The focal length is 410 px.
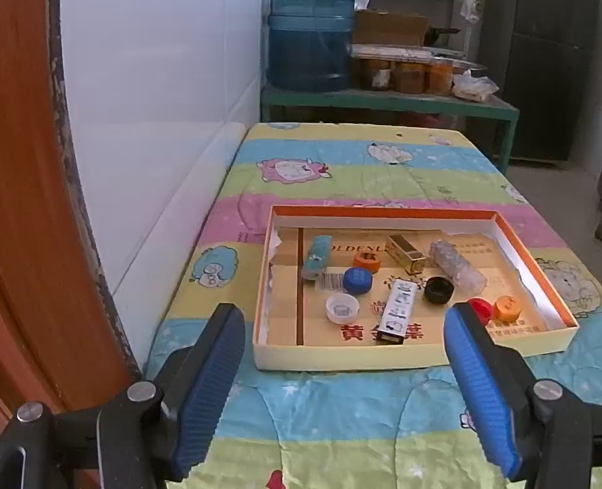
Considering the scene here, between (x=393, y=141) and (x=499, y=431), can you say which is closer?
(x=499, y=431)

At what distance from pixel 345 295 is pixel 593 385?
0.855ft

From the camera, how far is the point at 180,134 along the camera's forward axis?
42.6 centimetres

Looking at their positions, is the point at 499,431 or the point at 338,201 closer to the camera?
the point at 499,431

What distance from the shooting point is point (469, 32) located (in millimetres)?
1872

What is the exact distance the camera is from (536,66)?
1789 mm

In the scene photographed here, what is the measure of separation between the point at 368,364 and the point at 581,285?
0.999 feet

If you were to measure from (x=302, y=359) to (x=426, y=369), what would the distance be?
0.345ft

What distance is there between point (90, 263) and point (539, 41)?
2310 millimetres

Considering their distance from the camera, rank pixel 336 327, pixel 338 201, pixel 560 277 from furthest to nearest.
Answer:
pixel 338 201, pixel 560 277, pixel 336 327

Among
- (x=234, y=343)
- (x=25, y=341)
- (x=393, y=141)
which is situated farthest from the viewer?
(x=393, y=141)

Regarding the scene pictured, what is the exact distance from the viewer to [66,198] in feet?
0.72

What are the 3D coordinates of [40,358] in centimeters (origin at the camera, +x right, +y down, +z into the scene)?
(-15.6, 7.0, 19.8)

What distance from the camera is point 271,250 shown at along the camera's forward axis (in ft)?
1.53

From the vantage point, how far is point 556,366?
0.32 m

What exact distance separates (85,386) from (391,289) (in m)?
0.29

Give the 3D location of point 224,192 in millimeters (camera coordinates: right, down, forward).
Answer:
(-115, -75, 595)

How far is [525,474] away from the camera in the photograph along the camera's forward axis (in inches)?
2.42

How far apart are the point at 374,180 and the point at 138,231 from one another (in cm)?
41.2

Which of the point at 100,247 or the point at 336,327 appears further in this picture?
the point at 336,327

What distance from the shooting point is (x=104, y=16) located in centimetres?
22.2

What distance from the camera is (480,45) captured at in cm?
201.4

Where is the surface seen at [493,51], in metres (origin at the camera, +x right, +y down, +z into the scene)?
(1.068, -1.077, 1.896)
